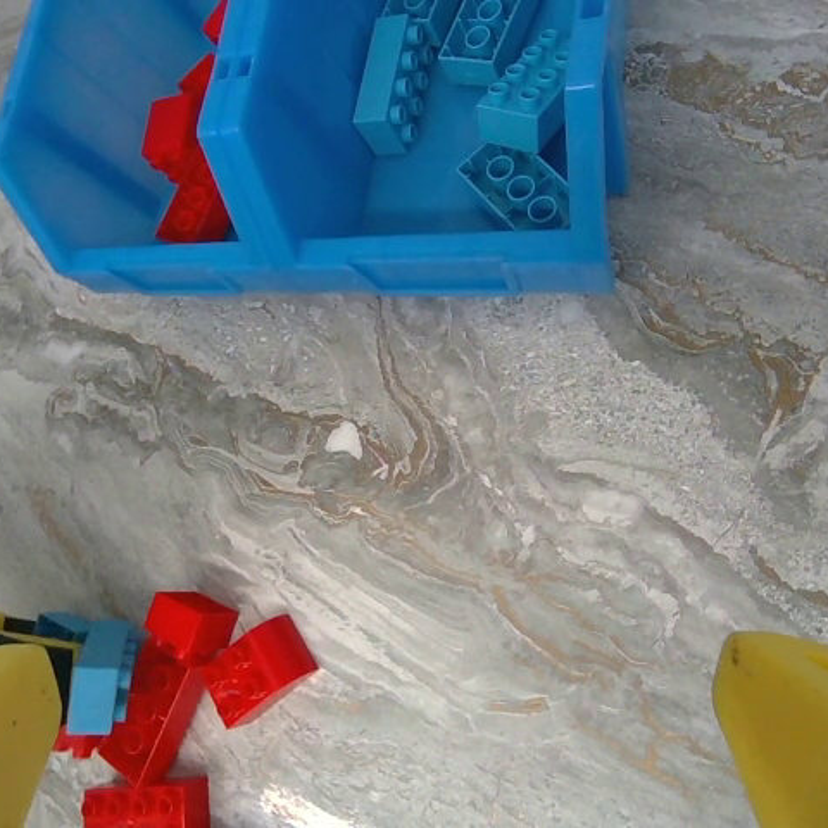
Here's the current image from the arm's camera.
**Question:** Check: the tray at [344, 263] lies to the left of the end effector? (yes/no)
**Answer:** yes

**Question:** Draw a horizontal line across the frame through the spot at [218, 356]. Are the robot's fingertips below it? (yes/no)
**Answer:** yes

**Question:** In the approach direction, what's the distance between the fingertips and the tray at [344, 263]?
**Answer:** roughly 24 centimeters

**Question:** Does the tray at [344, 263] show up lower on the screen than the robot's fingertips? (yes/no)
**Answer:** no

